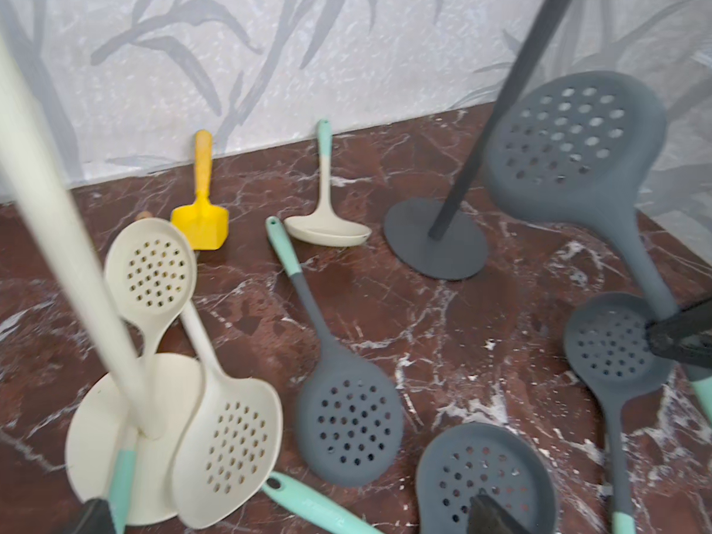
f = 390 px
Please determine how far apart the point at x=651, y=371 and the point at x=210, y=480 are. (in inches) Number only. 18.2
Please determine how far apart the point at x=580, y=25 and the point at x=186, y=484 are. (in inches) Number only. 35.2
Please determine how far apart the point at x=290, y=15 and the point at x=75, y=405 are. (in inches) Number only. 20.0
